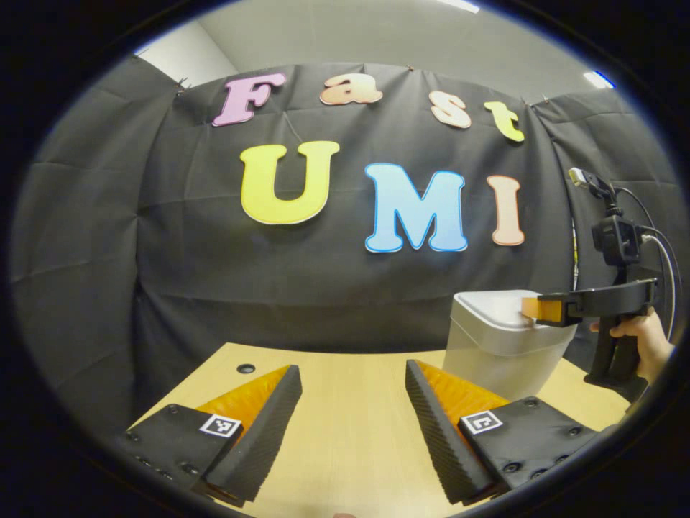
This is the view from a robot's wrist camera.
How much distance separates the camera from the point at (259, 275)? The depth of the point at (259, 275) is 75.3 centimeters.
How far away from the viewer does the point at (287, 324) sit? The range from the camera to the point at (287, 324) is 75.9 centimeters.
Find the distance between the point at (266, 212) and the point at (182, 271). The straight-line distance between the point at (266, 212) and the point at (182, 271) is 45.7 centimeters.
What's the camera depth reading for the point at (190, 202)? The distance between the camera and the point at (190, 202) comes out to 75.2 centimeters.
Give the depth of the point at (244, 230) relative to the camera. The point at (244, 230) appears at a camera distance of 74.9 centimeters.
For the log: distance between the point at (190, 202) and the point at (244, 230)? The distance from the point at (190, 202) to the point at (244, 230) is 30.7 centimeters.
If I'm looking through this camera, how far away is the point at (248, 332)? The camera sees the point at (248, 332) at a depth of 77.1 centimeters.
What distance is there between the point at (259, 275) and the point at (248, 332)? As the crow flies, the point at (259, 275) to the point at (248, 332) is 26.0 centimeters.
